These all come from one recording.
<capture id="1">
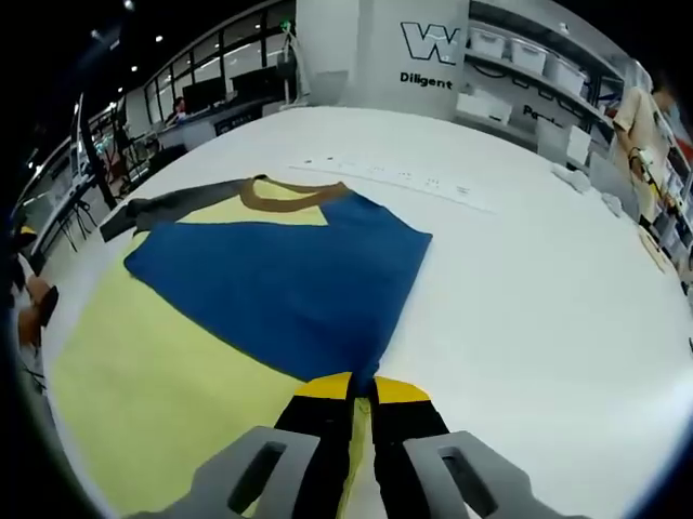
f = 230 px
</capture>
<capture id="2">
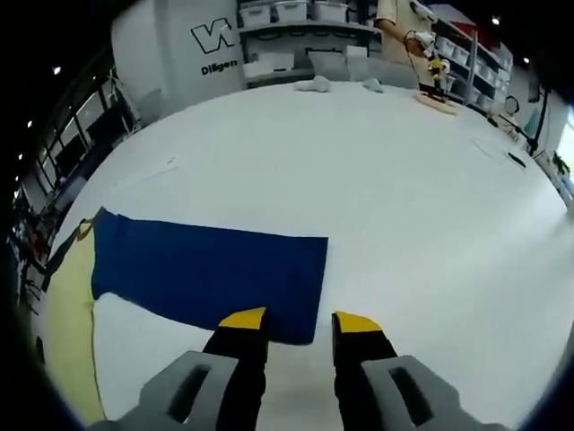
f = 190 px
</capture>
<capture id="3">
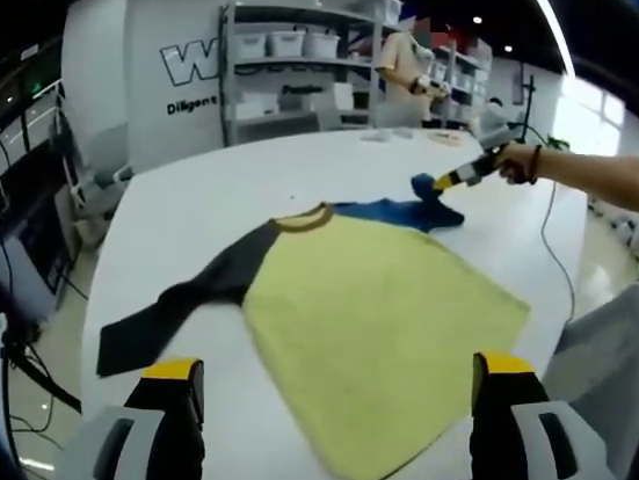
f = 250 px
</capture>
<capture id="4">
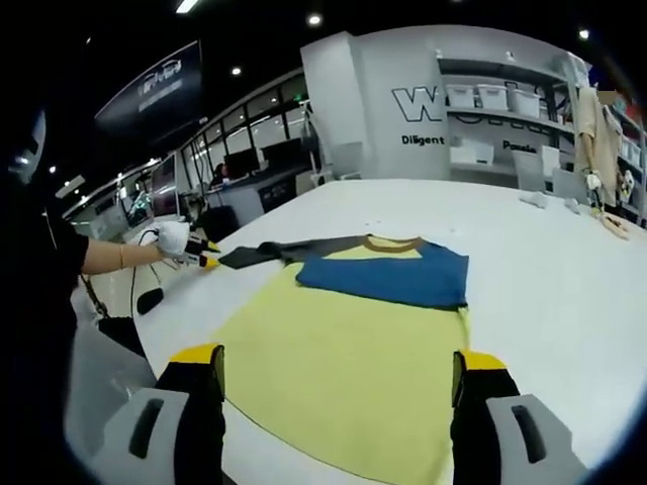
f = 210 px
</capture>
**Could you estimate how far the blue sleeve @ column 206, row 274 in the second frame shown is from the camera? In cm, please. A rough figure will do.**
15

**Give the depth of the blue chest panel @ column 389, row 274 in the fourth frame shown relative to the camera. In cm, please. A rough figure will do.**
36

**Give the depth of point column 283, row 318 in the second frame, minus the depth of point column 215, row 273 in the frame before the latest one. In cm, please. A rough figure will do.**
-21

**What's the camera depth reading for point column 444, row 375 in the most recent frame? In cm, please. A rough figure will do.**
19

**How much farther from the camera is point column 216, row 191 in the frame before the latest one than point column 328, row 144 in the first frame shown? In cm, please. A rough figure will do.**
22

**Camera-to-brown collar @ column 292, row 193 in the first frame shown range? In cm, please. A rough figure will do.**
25

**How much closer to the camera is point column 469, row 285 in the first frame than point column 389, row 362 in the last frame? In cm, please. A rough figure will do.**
6

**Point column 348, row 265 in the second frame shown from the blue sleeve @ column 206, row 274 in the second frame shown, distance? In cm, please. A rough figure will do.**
12

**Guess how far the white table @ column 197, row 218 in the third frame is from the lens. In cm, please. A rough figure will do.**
49

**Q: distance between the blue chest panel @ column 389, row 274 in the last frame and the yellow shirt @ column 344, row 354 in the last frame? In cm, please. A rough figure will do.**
17

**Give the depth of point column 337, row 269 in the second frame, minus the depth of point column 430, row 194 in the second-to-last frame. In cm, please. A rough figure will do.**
-29

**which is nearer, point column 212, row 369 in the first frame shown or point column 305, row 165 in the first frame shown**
point column 212, row 369 in the first frame shown

